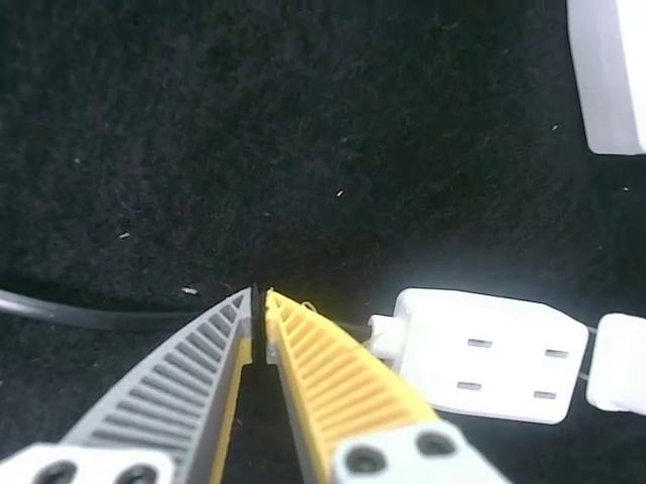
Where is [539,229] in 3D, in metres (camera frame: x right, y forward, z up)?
(0.064, 0.130, 0.002)

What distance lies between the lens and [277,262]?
0.118 metres

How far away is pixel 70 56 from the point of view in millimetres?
99

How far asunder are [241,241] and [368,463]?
0.206 feet

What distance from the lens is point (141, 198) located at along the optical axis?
0.108 meters

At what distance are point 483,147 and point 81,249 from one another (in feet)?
0.341

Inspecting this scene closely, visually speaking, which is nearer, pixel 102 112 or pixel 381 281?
pixel 102 112

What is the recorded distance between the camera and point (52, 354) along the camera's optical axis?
4.42 inches

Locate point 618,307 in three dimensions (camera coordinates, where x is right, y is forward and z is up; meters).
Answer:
(0.094, 0.142, -0.022)

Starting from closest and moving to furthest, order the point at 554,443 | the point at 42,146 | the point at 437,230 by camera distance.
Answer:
the point at 42,146 < the point at 437,230 < the point at 554,443

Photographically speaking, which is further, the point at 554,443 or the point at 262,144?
the point at 554,443

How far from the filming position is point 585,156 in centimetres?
12.8

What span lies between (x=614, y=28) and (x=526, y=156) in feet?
0.114

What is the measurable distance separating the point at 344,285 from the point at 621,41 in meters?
0.088

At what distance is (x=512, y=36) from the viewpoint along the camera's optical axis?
0.117 m

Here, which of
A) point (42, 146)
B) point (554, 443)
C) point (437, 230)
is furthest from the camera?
point (554, 443)

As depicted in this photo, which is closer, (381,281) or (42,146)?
(42,146)

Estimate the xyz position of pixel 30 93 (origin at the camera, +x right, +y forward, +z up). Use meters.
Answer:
(-0.060, 0.099, 0.031)

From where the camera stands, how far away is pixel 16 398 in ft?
0.370

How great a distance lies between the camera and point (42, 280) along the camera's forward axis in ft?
0.354

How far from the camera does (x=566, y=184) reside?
12.9 centimetres

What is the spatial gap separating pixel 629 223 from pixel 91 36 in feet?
0.496

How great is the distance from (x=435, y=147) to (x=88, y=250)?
0.292ft
